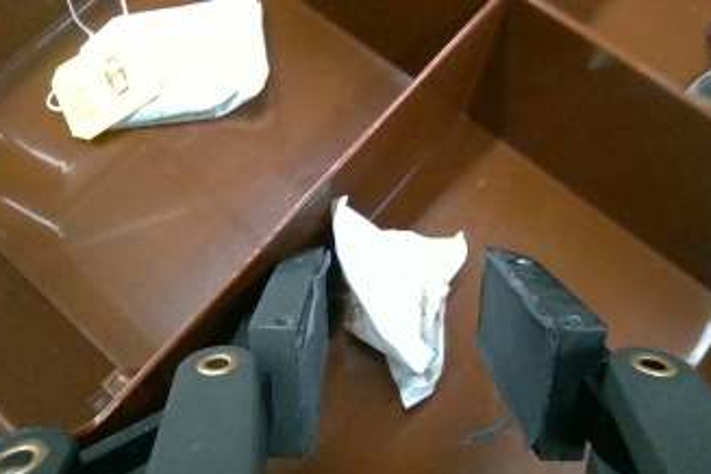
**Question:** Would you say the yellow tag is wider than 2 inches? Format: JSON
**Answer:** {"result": false}

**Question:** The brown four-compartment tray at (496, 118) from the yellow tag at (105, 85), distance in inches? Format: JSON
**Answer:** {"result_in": 4.6}

